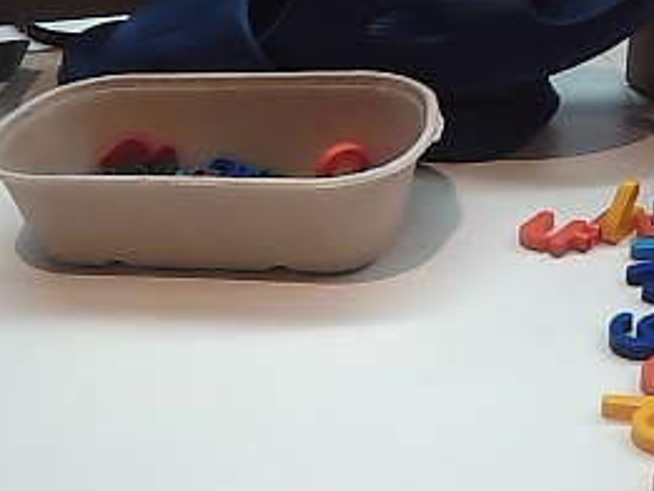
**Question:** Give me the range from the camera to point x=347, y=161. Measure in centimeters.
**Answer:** 50.6 cm.

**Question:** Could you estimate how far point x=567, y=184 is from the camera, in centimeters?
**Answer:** 50.9 cm.

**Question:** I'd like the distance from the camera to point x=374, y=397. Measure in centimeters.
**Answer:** 38.2 cm.

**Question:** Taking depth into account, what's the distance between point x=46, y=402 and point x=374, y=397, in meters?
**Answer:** 0.115 m.

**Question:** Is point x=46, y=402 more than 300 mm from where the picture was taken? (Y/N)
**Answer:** Y.

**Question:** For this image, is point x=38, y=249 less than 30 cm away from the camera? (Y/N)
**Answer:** N.

